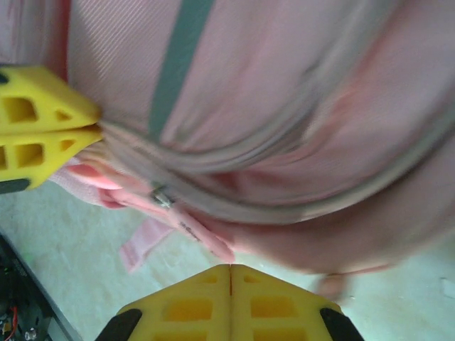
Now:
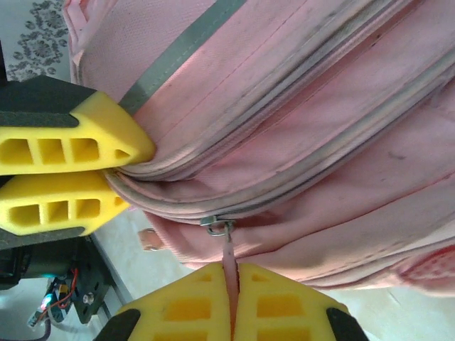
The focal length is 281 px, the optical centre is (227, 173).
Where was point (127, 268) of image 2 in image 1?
[64, 299]
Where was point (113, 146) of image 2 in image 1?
moved
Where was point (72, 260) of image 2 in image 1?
[9, 299]
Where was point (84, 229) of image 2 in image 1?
moved
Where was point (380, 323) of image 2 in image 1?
hidden
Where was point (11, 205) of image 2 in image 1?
out of view
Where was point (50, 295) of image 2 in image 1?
out of view
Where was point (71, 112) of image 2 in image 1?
moved
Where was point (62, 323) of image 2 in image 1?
out of view
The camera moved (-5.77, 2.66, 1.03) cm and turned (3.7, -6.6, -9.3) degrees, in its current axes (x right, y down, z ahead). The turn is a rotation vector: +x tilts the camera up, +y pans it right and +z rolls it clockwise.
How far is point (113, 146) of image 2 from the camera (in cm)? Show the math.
Same point in image 1: it moved, so can't triangulate
Depth by eye ≈ 11.6 cm
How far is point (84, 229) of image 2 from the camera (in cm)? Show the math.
Same point in image 1: it moved, so can't triangulate
Depth by eye ≈ 13.2 cm
